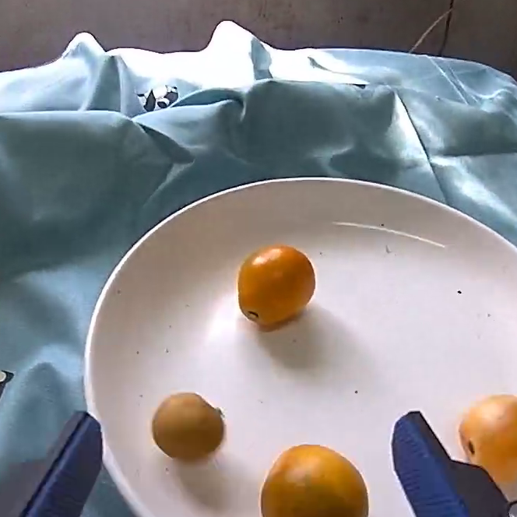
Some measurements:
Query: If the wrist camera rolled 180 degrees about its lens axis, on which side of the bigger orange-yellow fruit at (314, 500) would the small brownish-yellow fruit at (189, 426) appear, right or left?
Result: Right.
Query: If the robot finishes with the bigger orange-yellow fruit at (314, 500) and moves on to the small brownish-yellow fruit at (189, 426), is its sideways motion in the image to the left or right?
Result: Left.
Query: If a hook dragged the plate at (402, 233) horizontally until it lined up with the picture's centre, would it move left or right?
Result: Left.
